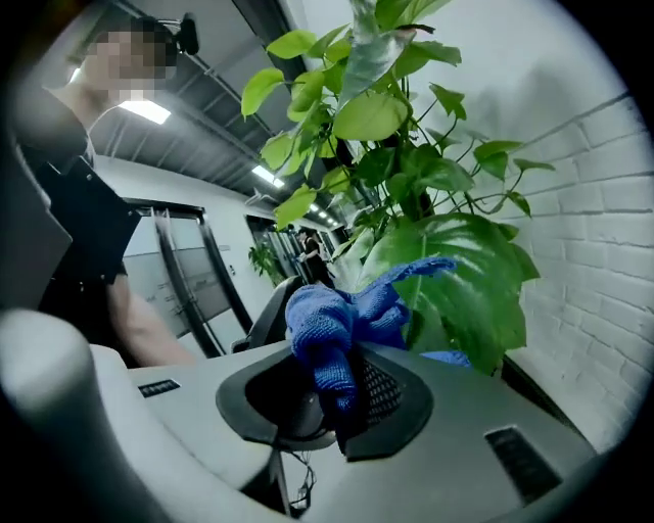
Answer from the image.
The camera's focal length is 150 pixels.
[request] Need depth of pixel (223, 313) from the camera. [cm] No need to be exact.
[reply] About 212 centimeters from the camera.
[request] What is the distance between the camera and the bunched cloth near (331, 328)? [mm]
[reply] 77 millimeters from the camera.
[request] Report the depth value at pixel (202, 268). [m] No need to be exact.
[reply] I'd estimate 2.07 meters.
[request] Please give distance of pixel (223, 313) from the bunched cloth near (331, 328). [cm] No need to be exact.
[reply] ~275 centimeters
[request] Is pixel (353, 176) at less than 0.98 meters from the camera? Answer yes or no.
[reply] yes
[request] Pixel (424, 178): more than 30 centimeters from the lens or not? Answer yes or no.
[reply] no
